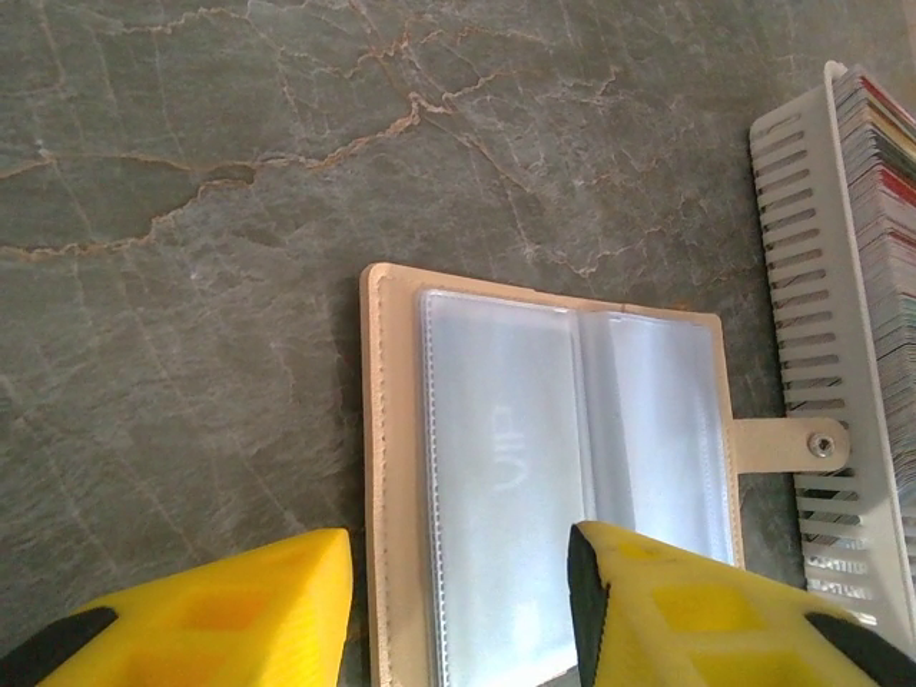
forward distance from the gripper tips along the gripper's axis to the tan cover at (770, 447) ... 115mm
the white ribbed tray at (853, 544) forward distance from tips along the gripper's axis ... 105mm
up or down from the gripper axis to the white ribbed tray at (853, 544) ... down
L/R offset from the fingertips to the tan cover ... 124mm to the right
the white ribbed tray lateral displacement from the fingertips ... 164mm to the right
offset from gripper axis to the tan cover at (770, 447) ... 124mm to the right, 61mm down
